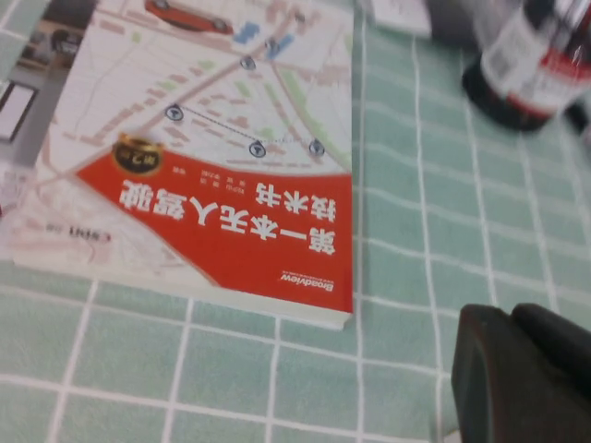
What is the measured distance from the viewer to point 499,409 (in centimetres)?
7.5

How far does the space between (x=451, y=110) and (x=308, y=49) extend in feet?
0.43

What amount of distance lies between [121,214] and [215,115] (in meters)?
0.09

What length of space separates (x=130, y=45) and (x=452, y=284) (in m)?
0.25

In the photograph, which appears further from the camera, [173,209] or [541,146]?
[541,146]

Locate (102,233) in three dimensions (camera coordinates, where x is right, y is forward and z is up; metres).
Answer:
(-0.093, 0.278, -0.002)

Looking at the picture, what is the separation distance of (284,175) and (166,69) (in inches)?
3.98

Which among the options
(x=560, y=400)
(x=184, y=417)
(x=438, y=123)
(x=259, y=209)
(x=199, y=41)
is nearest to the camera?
(x=560, y=400)

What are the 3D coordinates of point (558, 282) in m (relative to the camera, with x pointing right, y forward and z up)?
(0.186, 0.390, -0.038)

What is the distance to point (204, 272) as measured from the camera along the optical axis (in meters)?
0.28

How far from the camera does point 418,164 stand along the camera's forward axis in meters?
0.41

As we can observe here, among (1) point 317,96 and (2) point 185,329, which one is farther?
(1) point 317,96

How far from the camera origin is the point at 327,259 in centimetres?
31.4

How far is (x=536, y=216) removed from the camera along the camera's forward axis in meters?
0.42

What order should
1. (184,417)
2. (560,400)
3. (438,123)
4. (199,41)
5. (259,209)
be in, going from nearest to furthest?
(560,400), (184,417), (259,209), (199,41), (438,123)

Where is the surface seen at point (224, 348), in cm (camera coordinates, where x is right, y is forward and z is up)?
(-3.3, 28.8, -6.2)

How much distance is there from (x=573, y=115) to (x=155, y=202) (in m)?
0.40

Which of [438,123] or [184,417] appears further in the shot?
[438,123]

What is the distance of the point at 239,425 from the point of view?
272 mm

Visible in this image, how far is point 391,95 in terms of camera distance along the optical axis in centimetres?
44.0

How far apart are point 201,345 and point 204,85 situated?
0.17m

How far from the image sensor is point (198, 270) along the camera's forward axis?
284mm

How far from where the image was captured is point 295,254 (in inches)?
12.15
